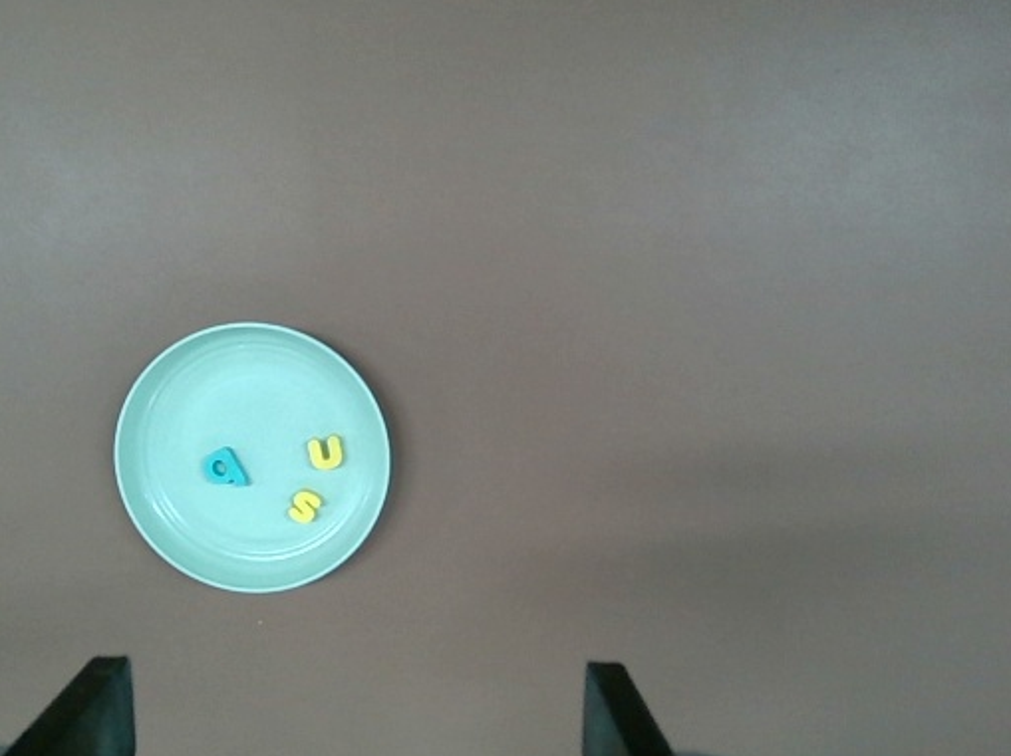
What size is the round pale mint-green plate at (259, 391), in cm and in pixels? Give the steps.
Physical span ≈ 19.6 cm
Edges: (155, 360), (349, 554)
Span in the image = √((349 - 155)² + (554 - 360)²) = 274 px
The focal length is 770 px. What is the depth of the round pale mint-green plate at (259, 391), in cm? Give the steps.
Depth = focal length · physical span / span in the image = 770 · 19.6 / 274 = 55.1 cm
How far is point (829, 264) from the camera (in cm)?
55.2
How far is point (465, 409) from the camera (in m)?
0.57
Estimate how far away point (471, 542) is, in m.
0.58
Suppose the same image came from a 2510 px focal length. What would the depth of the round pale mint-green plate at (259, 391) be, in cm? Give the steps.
Depth = focal length · physical span / span in the image = 2510 · 19.6 / 274 = 179.5 cm
